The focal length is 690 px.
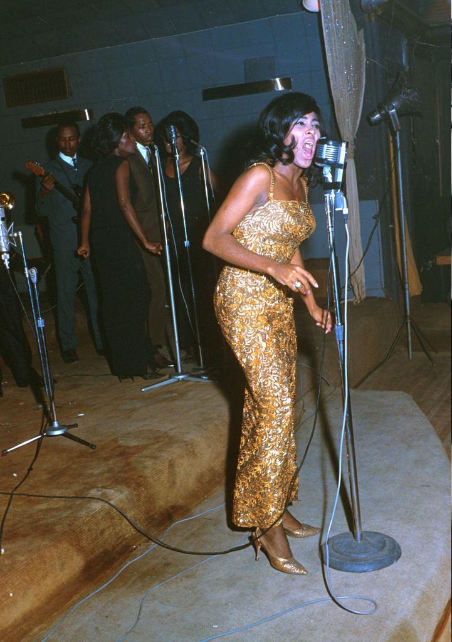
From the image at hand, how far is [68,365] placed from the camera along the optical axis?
5.04 m

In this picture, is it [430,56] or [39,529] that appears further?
[430,56]

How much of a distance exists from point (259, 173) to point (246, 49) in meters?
4.61

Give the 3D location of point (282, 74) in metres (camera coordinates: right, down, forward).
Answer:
(0.52, -2.27, 6.37)

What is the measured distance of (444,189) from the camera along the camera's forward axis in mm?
8336

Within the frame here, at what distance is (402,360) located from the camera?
5.46 meters

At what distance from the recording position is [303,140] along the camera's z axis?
2.28 meters

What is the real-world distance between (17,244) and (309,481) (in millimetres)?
1903

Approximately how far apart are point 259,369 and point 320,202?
457 cm

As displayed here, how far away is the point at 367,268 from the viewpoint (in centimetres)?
667

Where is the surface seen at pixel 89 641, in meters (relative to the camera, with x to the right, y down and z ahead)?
(-0.42, 0.97, 2.11)

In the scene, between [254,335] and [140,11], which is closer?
[254,335]

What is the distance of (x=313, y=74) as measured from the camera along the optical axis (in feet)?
20.7

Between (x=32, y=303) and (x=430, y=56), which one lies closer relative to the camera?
(x=32, y=303)

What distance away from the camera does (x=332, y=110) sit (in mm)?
6324

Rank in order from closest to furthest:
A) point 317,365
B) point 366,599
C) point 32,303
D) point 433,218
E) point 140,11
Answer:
point 366,599
point 32,303
point 317,365
point 140,11
point 433,218

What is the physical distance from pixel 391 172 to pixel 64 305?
3.50 metres

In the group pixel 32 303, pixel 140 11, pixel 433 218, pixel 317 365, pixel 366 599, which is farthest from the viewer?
pixel 433 218

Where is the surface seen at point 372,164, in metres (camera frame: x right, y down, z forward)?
(1.39, -1.48, 6.56)

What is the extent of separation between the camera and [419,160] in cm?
788

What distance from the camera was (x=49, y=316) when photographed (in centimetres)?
600

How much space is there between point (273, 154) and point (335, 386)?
99.2 inches

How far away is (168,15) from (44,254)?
2.60 metres
